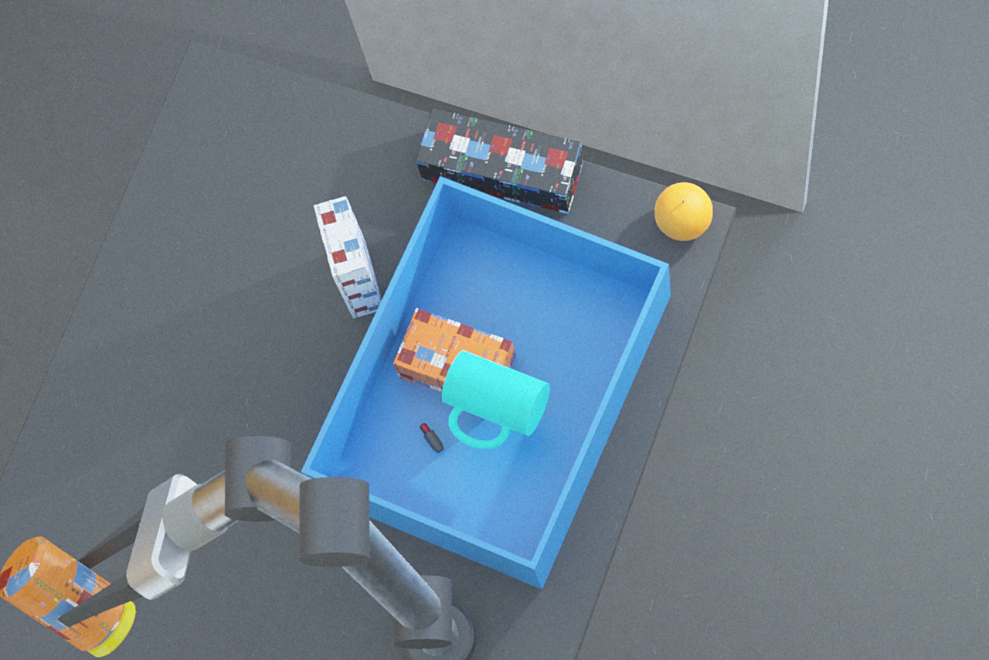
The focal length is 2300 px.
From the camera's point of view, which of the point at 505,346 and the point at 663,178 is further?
the point at 663,178

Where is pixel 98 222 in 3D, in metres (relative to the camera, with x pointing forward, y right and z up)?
(3.917, -0.675, 0.184)

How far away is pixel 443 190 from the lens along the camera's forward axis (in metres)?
2.805

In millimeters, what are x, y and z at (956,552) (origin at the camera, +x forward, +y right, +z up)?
(3616, 726, -349)

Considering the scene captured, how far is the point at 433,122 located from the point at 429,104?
1058 millimetres

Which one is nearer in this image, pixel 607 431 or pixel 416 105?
pixel 607 431

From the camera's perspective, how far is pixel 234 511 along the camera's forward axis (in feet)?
7.374

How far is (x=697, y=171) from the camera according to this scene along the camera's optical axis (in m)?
3.802

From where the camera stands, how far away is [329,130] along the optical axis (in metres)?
2.958

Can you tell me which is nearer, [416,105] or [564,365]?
[564,365]

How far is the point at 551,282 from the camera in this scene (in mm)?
2865

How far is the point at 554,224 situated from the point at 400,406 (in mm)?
299

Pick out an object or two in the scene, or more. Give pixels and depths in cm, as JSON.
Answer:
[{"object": "box", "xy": [348, 256], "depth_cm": 272.9}, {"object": "mug", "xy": [493, 397], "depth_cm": 269.1}]

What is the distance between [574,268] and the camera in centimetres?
286.8

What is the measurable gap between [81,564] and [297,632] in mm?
410

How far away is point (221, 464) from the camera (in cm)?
283.7

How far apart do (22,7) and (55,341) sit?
2.054ft

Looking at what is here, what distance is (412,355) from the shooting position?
278.6cm
